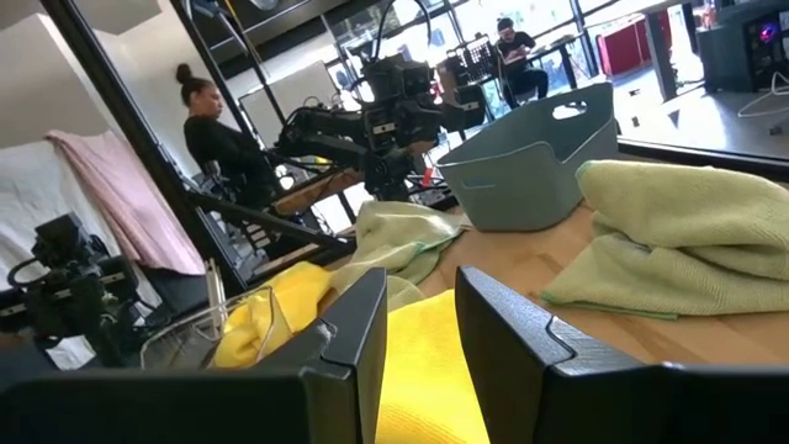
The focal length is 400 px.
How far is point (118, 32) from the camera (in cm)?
371.1
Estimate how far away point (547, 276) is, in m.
0.429
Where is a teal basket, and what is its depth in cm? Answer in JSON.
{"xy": [508, 172], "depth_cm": 51.1}
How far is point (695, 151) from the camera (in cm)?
51.3
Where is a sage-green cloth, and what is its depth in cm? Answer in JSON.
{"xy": [686, 254], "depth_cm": 31.2}
